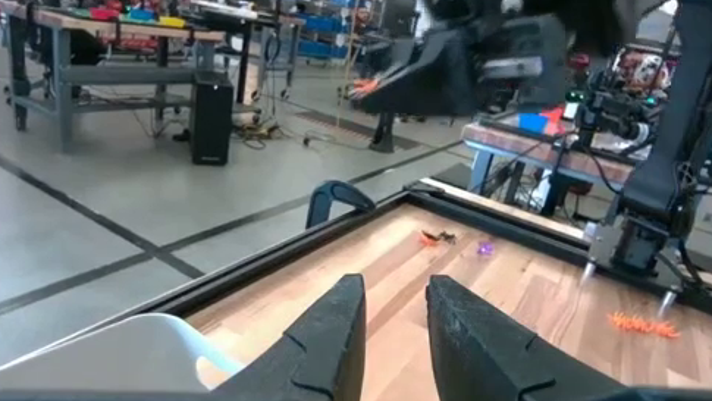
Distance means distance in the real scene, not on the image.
From the point at (238,232) to the point at (360,250) it is 208 cm.
Between the point at (184,206) and the point at (360,250), the nearer to the camera turns out to be the point at (360,250).
The depth at the point at (348,190) is 73 cm.
In the real scene, the point at (680,271) and the point at (184,206) are separated by 261 cm, point to point.
Of the point at (571,235) and the point at (21,225), the camera is farther from the point at (21,225).
The photo places the point at (238,232) at a depth of 261 cm.
From where the picture was taken, the point at (680,271) is about 68 cm away.
